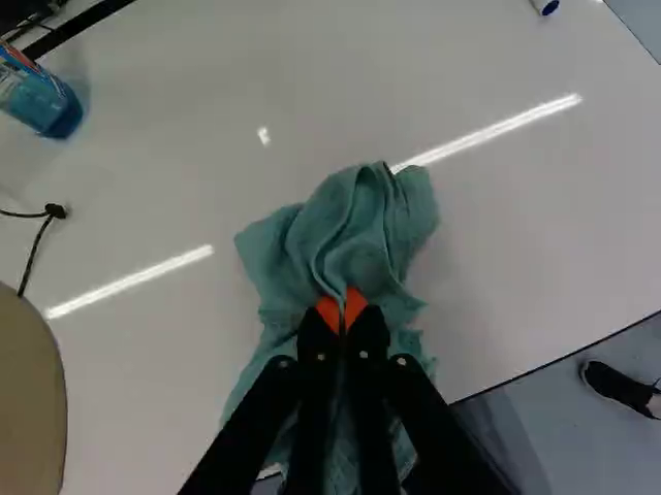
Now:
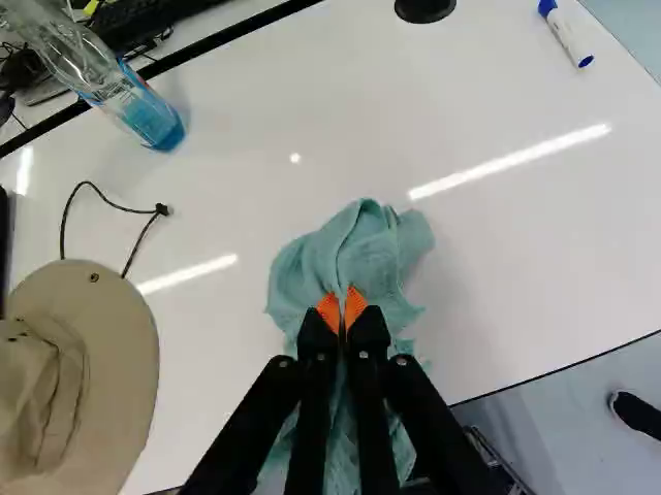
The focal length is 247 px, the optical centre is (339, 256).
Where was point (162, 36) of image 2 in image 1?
[58, 1]
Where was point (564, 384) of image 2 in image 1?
hidden
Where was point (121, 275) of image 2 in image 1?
[18, 294]
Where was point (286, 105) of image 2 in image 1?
[201, 73]
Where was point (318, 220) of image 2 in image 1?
[242, 213]
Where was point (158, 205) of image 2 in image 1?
[49, 206]
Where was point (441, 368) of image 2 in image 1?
hidden
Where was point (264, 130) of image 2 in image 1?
[176, 105]
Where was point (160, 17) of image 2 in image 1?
out of view
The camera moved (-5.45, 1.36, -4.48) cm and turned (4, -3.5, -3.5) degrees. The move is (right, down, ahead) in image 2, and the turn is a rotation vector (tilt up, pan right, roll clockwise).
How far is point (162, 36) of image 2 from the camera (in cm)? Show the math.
In image 1: (58, 1)
Lens distortion: too large to triangulate
Estimated depth ≈ 42.2 cm
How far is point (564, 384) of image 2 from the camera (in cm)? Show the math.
In image 1: hidden, so can't triangulate
Estimated depth ≈ 85.6 cm
